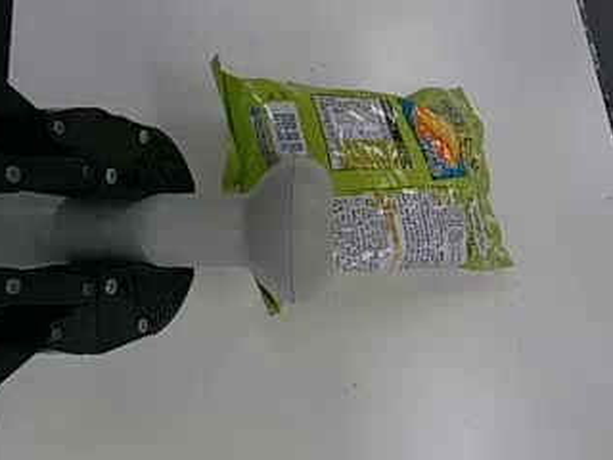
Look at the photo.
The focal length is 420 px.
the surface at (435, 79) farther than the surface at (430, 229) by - 11 centimetres
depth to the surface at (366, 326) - 32 centimetres
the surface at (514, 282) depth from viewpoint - 37 centimetres
